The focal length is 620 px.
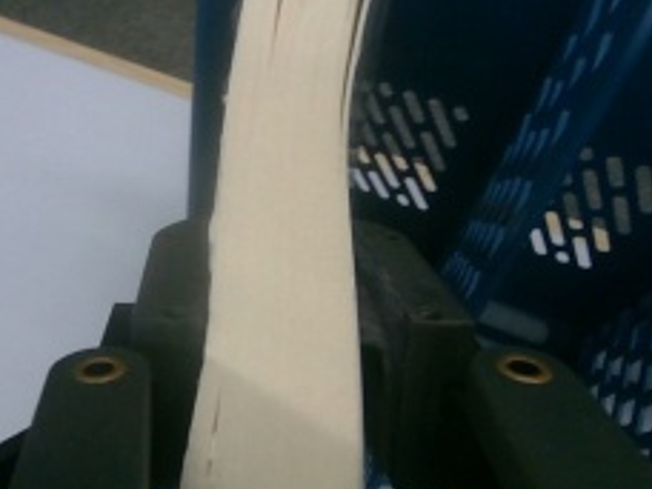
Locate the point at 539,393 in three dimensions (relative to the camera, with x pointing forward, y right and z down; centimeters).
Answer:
(7.2, 2.2, 1.6)

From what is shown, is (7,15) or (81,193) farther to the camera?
(7,15)

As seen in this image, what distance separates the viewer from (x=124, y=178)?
1.292ft

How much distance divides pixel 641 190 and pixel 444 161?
76 millimetres

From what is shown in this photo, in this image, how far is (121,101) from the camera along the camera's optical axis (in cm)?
42.0

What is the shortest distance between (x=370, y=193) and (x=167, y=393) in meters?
0.27

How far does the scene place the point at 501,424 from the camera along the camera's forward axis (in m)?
0.07

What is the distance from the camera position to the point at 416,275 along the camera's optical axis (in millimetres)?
88

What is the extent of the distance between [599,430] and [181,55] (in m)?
1.28

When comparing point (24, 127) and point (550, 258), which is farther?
point (24, 127)

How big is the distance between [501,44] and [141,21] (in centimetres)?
120.7

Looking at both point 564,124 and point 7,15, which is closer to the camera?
point 564,124

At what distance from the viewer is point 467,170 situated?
29.2 centimetres

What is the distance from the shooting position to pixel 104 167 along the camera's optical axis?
1.300ft

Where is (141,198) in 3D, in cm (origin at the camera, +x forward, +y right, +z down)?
(38.9, -11.9, -3.0)

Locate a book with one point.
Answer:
(284, 313)

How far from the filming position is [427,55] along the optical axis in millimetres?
246

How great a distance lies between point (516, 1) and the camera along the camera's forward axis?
21.3 centimetres
